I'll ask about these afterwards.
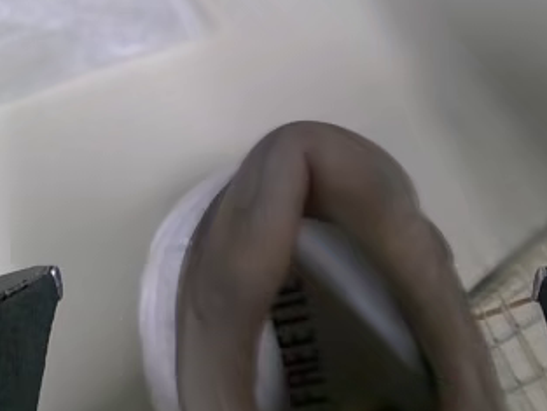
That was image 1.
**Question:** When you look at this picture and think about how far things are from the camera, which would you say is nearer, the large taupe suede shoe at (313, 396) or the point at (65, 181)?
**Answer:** large taupe suede shoe at (313, 396)

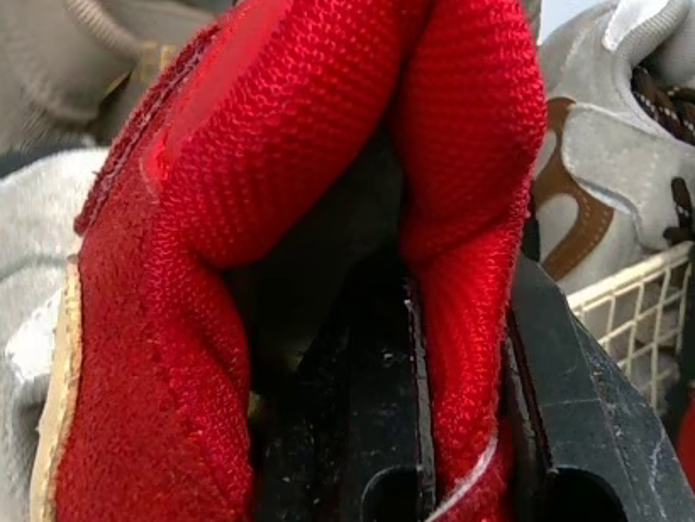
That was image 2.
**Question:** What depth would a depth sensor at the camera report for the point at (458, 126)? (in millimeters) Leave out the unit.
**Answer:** 59

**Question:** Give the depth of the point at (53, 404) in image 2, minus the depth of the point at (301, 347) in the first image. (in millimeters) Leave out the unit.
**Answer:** -92

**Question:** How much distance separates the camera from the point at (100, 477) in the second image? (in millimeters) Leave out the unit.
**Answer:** 67

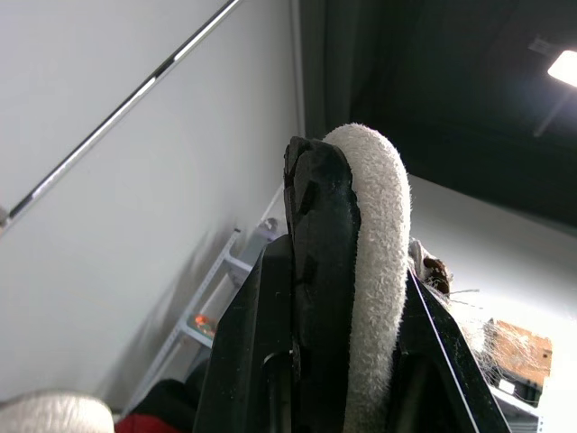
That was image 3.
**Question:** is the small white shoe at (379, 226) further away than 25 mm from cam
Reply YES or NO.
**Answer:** YES.

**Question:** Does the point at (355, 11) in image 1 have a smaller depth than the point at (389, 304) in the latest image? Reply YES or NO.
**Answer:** NO.

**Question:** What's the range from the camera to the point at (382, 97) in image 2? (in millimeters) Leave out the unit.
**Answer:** 60

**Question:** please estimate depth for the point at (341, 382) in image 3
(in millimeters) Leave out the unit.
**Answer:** 60

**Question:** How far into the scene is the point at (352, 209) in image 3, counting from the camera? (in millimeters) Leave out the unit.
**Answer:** 65

